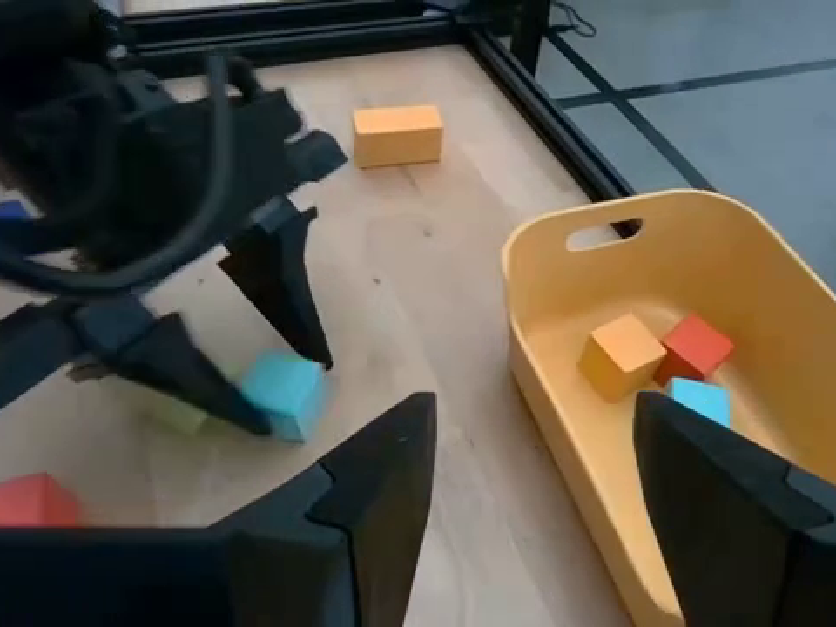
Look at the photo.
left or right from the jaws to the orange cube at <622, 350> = right
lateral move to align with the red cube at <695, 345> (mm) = 101 to the right
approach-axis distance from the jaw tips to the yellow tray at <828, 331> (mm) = 148
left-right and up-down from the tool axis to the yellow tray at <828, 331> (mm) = 151 to the right, 42 down
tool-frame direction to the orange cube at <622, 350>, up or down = down
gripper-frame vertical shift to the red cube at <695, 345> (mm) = 61 down
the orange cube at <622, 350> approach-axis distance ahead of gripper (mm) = 167
